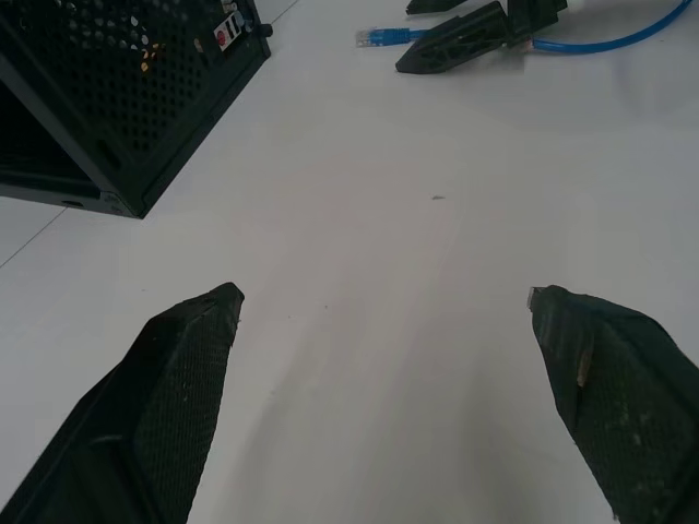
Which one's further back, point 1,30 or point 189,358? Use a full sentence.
As for point 1,30 and point 189,358, the farther away is point 1,30.
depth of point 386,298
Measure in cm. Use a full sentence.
The camera is separated from point 386,298 by 19.3 centimetres.
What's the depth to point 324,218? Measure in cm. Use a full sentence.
The distance between the lens and point 324,218 is 23.1 centimetres.
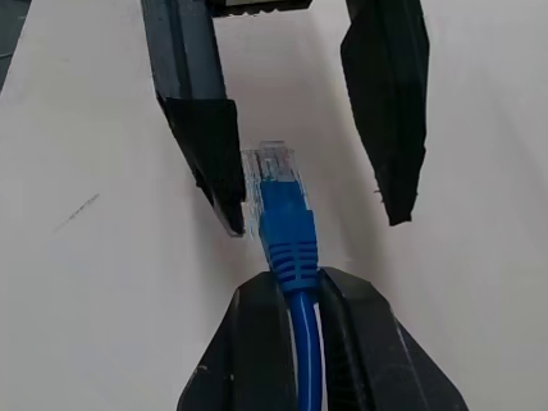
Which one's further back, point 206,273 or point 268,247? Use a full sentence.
As for point 206,273 and point 268,247, the farther away is point 206,273.
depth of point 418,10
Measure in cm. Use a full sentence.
The camera is separated from point 418,10 by 12.0 centimetres.
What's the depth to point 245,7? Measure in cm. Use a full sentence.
The distance between the lens and point 245,7 is 14.5 centimetres.
